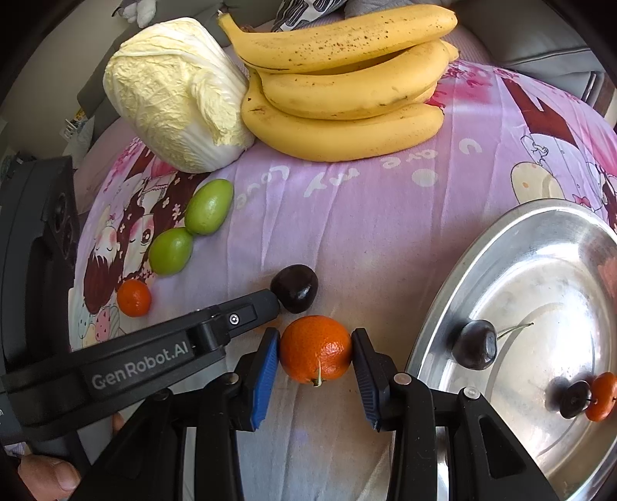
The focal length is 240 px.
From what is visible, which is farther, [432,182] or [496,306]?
[432,182]

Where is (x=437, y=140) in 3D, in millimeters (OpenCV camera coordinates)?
(105, -110, 157)

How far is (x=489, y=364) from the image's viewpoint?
0.096 m

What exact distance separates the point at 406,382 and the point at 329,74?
0.198 m

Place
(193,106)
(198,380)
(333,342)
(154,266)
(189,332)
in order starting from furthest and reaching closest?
(154,266), (198,380), (193,106), (333,342), (189,332)

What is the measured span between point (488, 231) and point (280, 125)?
0.166m

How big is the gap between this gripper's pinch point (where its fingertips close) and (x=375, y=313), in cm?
3.9

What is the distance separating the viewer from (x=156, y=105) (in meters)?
0.109

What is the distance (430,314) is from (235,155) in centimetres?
21.9

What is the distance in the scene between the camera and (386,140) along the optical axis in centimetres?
15.6

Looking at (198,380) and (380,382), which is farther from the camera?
(198,380)

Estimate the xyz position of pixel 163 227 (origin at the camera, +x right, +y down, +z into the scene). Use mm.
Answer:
(-174, -50, 233)

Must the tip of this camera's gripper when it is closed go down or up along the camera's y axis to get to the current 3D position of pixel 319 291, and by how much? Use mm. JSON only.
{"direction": "up", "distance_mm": 23}

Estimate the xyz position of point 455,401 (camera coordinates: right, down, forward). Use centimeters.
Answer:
(5.3, 4.8, 6.6)

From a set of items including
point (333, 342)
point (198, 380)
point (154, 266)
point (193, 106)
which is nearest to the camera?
point (333, 342)

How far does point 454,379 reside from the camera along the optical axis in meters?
0.111

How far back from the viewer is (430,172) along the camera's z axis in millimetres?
147

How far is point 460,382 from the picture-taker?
0.110m

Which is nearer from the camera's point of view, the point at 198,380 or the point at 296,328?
the point at 296,328

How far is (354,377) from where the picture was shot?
5.21 inches

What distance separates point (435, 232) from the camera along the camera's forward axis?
135 mm

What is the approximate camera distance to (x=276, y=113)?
0.525ft

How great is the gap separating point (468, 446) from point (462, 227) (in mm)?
127

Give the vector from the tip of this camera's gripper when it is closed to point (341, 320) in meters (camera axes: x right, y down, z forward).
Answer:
(0.017, -0.006, 0.016)

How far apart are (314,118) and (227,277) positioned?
14.4 centimetres

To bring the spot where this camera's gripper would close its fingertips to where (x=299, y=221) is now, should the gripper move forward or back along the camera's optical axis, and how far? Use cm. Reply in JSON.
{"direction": "forward", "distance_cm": 4.4}

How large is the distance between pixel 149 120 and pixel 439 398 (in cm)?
24.0
